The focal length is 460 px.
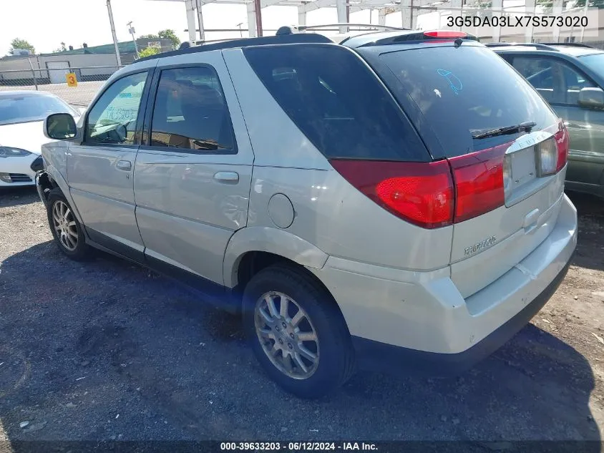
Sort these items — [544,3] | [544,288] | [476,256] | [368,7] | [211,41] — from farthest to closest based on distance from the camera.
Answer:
[544,3], [368,7], [211,41], [544,288], [476,256]

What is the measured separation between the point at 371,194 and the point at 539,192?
1.05 meters

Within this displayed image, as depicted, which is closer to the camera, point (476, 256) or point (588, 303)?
point (476, 256)

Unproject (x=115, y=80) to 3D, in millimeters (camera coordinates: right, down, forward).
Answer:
(-1459, -1143, 3573)

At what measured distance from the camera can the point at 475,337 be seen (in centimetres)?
198

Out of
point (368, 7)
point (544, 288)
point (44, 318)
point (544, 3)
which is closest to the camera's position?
point (544, 288)

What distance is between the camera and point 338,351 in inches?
88.9

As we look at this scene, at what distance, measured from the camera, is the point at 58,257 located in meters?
4.84

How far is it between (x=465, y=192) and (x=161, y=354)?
7.37ft

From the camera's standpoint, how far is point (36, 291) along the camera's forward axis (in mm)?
4096

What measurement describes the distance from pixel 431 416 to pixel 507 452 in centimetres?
39

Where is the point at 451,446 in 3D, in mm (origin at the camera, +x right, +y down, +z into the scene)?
(727, 1069, 2212)

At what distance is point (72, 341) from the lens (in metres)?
3.29

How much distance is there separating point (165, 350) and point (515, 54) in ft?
16.5

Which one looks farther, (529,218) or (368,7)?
(368,7)

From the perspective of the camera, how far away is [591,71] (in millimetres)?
4833

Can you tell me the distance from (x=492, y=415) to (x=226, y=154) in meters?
1.99

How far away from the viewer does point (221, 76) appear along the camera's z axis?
2616 millimetres

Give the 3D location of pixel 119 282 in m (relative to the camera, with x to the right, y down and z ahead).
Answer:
(-1.67, 0.51, 4.18)

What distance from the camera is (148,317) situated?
3548mm

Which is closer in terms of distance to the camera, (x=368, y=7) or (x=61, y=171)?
(x=61, y=171)

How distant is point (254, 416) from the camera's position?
2.48m

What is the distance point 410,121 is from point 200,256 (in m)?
1.61
